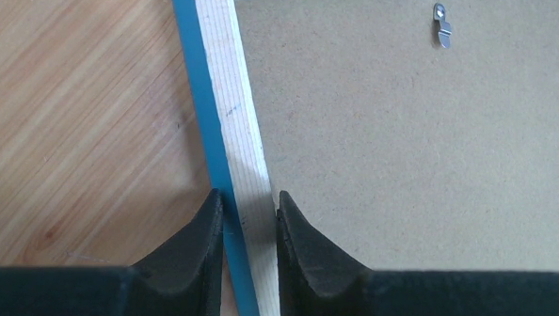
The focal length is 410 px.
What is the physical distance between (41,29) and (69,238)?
67 mm

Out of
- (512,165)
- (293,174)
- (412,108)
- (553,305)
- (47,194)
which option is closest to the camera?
(553,305)

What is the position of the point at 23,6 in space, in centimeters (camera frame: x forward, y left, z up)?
(11.8, 7.8, 4.7)

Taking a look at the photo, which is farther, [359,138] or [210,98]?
[359,138]

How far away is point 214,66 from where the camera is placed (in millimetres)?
134

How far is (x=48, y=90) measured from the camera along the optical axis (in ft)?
0.40

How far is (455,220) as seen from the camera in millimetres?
210

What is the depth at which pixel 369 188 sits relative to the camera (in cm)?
18.1

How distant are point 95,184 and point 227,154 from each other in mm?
44

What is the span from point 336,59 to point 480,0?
10.5 centimetres

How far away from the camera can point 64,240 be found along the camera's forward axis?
0.13 m

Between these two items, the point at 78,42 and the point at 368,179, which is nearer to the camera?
the point at 78,42

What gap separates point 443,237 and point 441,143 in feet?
0.15

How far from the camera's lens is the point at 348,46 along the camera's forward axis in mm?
175

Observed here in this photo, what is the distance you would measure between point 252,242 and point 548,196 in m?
0.20

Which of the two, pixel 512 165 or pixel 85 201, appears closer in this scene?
pixel 85 201

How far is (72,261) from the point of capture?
127 millimetres

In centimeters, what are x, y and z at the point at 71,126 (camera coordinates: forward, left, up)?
(12.6, 6.7, 1.0)

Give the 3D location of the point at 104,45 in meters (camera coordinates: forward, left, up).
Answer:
(0.130, 0.058, 0.037)

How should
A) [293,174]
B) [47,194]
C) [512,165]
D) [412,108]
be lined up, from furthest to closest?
[512,165] → [412,108] → [293,174] → [47,194]

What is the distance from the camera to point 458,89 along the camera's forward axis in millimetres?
211

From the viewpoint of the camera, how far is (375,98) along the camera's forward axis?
18.3cm

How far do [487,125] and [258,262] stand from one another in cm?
15.2
